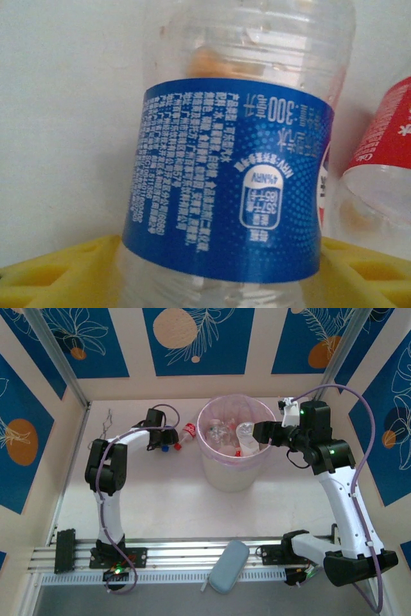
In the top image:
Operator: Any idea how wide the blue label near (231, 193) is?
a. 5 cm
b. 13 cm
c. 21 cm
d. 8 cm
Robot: a.
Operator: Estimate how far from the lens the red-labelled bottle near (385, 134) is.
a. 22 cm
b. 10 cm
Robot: b.
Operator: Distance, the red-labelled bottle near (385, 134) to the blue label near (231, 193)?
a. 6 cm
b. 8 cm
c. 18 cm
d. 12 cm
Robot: b.
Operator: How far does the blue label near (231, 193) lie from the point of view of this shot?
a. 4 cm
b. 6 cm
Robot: b.
